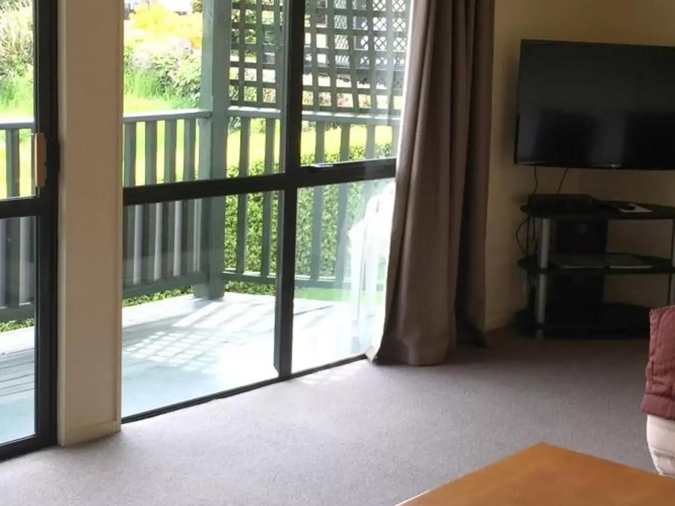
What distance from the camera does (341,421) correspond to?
448 centimetres

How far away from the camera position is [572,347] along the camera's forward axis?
558 cm

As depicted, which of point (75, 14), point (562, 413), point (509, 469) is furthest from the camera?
point (562, 413)

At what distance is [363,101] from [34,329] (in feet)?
5.62

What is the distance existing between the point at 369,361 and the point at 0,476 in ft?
5.96

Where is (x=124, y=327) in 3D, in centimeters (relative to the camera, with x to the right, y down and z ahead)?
(-75, 26, 446)

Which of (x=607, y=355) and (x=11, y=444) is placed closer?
(x=11, y=444)

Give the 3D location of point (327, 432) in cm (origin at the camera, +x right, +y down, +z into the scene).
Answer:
(-3, 63, 436)

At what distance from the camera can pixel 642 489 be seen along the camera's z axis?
2.62 m

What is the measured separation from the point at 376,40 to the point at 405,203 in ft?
2.24

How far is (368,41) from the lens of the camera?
5.06 m

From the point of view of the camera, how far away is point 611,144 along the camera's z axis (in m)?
5.64

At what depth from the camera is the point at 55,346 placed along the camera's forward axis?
4134mm

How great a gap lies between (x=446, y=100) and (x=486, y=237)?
2.44 feet

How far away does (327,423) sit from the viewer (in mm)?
4461

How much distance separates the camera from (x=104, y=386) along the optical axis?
14.0 ft

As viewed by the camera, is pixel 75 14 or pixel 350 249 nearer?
pixel 75 14

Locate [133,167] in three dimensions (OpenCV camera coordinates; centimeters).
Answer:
(-70, -30, 430)

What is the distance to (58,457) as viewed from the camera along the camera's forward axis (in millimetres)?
4064

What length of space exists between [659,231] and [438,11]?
1.79m

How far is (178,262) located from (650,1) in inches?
110

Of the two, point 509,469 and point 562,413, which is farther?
point 562,413

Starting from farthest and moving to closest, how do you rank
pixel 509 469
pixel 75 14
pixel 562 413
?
pixel 562 413 → pixel 75 14 → pixel 509 469
